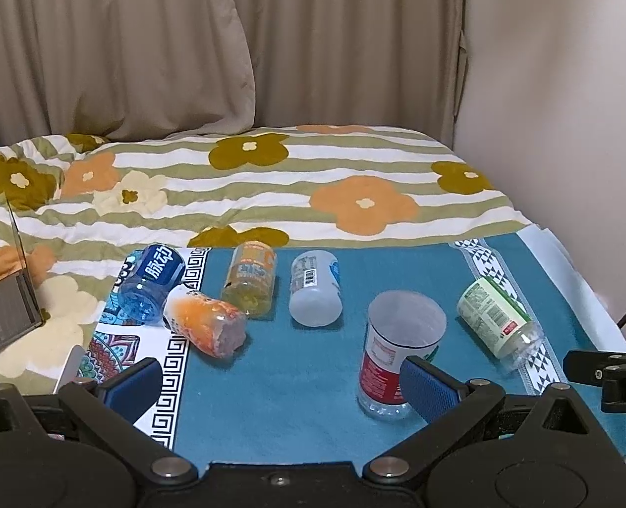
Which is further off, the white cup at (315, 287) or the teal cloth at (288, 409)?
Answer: white cup
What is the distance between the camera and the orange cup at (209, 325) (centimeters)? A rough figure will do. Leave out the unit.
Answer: 35
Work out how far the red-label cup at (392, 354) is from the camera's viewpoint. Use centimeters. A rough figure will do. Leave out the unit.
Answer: 27
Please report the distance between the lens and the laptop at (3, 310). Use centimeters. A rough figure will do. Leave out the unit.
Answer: 61
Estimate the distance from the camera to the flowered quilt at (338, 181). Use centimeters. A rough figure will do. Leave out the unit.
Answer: 105
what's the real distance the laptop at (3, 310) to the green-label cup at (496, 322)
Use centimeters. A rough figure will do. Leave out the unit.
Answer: 94
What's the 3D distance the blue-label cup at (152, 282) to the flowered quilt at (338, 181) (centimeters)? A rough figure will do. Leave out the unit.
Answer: 74
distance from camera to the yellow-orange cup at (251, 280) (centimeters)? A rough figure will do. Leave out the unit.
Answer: 40
